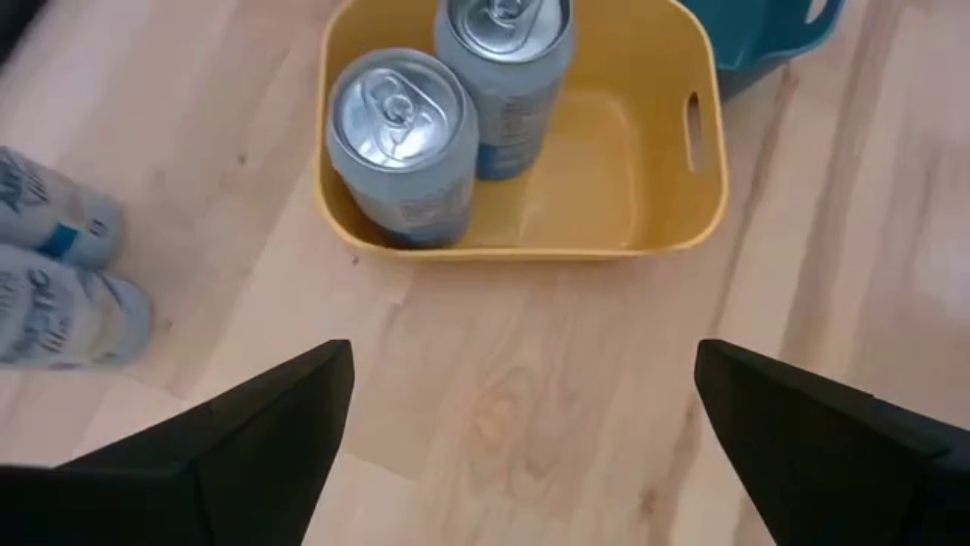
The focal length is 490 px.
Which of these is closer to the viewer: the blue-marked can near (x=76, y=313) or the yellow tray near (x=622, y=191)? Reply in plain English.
That's the blue-marked can.
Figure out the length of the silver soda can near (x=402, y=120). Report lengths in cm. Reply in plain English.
Maybe 9.5 centimeters.
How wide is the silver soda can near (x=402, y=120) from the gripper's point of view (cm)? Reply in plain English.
Something like 6.0 centimeters.
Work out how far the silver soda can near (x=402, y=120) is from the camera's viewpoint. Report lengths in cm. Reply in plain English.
It's roughly 19.4 centimeters from the lens.
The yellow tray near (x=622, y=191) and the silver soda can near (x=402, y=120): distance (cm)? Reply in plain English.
Somewhere around 18.2 centimeters.
